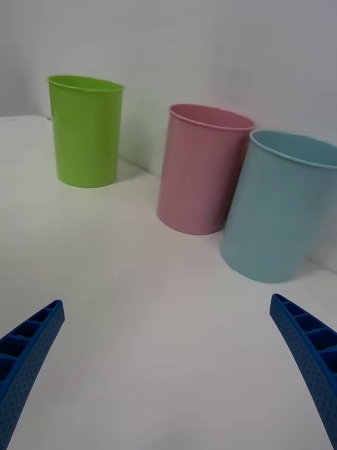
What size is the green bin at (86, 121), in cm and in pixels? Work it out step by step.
True span: about 26.3 cm
Opposite edges: (76, 185), (86, 77)
Span in pixels = sqrt((86 - 76)^2 + (185 - 77)^2) = 108 px
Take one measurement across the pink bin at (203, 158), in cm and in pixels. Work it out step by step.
True span: about 26.6 cm
Opposite edges: (192, 233), (213, 108)
Span in pixels = sqrt((213 - 192)^2 + (233 - 108)^2) = 127 px
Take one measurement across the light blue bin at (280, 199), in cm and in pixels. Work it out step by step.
True span: about 26.8 cm
Opposite edges: (260, 281), (300, 135)
Span in pixels = sqrt((300 - 260)^2 + (281 - 135)^2) = 151 px
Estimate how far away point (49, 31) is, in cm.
87.5
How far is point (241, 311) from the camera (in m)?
0.43
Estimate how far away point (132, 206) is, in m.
0.63
